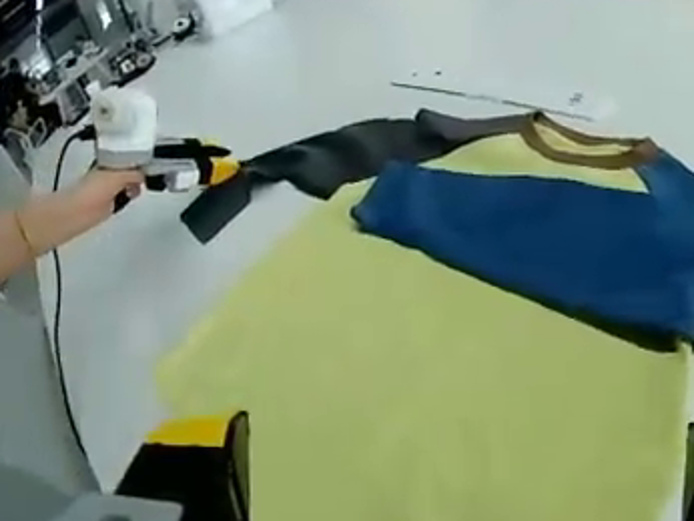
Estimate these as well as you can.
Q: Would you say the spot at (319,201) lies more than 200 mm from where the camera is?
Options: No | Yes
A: Yes
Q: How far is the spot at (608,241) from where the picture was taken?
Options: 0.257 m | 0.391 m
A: 0.257 m
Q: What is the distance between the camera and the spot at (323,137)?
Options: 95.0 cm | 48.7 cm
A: 48.7 cm
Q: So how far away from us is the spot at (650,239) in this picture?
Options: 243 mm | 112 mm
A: 243 mm
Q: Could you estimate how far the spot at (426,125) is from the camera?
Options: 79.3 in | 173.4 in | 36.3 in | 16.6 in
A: 16.6 in
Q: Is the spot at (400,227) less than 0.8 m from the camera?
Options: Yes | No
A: Yes
